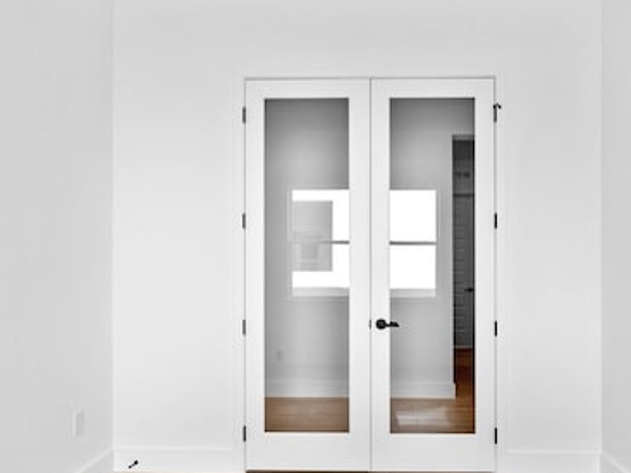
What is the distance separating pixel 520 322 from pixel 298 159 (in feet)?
5.46

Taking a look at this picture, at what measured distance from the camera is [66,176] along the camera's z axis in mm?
3529

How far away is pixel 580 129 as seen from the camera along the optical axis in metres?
3.94

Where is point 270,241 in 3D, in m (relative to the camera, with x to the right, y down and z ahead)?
(-0.27, 0.03, 4.10)

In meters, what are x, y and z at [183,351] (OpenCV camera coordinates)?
(-0.80, 0.70, 4.07)

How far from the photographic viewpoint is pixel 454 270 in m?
3.98

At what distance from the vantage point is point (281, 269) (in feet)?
13.4

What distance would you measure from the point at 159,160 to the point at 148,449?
175 centimetres

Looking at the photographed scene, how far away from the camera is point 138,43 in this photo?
166 inches

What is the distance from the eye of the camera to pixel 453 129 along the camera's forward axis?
4.05m

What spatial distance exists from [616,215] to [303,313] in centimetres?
189

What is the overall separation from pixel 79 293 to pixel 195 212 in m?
0.84

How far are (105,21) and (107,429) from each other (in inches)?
95.0

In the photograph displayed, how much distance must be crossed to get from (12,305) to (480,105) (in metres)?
2.76

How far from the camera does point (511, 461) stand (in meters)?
3.84

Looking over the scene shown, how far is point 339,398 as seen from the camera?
4.00m

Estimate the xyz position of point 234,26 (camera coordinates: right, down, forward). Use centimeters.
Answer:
(-48, -127, 417)

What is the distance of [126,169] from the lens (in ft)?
13.6
